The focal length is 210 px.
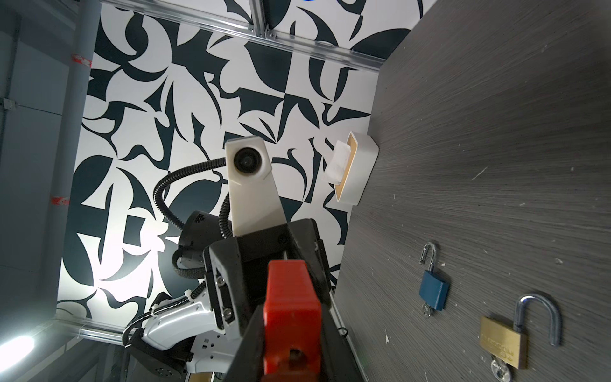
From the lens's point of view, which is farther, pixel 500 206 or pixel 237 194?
pixel 500 206

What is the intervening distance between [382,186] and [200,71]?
26.56 inches

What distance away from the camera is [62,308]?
0.736 meters

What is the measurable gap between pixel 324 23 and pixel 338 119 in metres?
0.263

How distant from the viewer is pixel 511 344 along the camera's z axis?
0.607 feet

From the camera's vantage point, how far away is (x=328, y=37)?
0.674 meters

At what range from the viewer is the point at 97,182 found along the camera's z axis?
0.717m

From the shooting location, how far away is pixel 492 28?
0.921 ft

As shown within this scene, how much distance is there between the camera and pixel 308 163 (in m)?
0.749

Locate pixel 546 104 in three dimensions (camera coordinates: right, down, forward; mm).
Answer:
(241, -79, 203)

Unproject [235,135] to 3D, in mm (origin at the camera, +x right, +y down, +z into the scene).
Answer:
(-194, -185, 733)

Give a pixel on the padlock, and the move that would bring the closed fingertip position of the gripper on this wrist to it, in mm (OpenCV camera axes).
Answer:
(290, 290), offset (1, -15, -11)

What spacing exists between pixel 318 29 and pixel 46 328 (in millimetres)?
1258

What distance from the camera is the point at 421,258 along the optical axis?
322mm

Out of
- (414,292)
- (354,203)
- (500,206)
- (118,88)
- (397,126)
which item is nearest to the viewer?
(500,206)

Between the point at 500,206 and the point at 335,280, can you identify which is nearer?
the point at 500,206

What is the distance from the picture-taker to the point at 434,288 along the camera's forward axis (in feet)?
0.905

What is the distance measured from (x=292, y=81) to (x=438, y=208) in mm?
608
